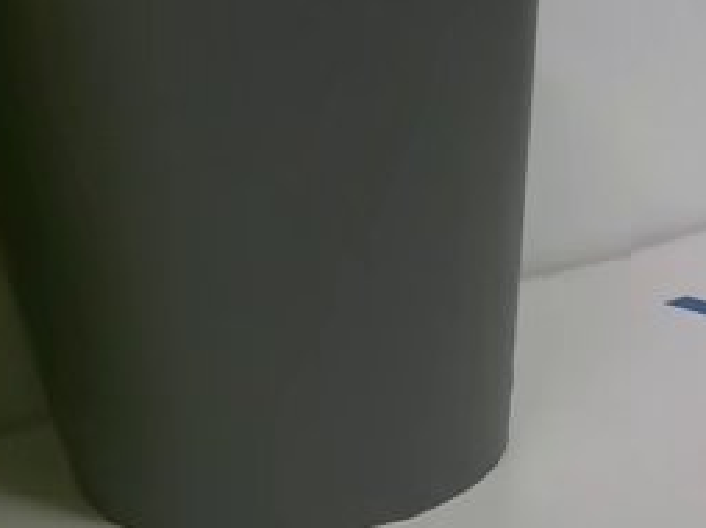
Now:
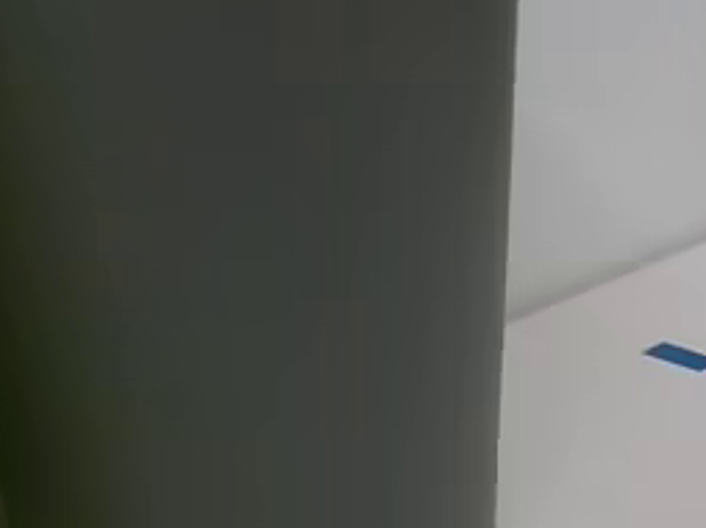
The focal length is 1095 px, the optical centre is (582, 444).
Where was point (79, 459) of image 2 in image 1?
[105, 290]
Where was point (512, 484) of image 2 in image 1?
[529, 400]
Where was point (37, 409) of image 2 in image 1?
[68, 238]
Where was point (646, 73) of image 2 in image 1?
[676, 50]
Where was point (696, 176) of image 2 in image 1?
out of view
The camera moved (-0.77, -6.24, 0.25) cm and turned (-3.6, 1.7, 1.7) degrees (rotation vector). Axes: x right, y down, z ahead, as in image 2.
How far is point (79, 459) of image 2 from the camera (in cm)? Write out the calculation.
Match in image 1: (105, 290)
Lens distortion: small
Without the rotation = (105, 290) rotated by (3.6, -1.7, -1.7) degrees = (55, 232)
Disparity in y = 232 - 459 = -227 px
Pixels from centre = 232 - 444 = -212 px
Depth = (focal length * move down - pixels from centre * move ahead) / disparity = (1095 * (-6.24) - (-212) * 0.25) / (-227) = (-6832.8 - (-53)) / (-227) = -6779.8 / (-227) = 29.9 cm
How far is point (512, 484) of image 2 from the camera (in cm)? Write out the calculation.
Match in image 1: (529, 400)
Lens distortion: small
Without the rotation = (529, 400) rotated by (3.6, -1.7, -1.7) degrees = (494, 333)
Disparity in y = 333 - 484 = -151 px
Pixels from centre = 333 - 444 = -111 px
Depth = (focal length * move down - pixels from centre * move ahead) / disparity = (1095 * (-6.24) - (-111) * 0.25) / (-151) = (-6832.8 - (-27.75)) / (-151) = -6805.05 / (-151) = 45.1 cm
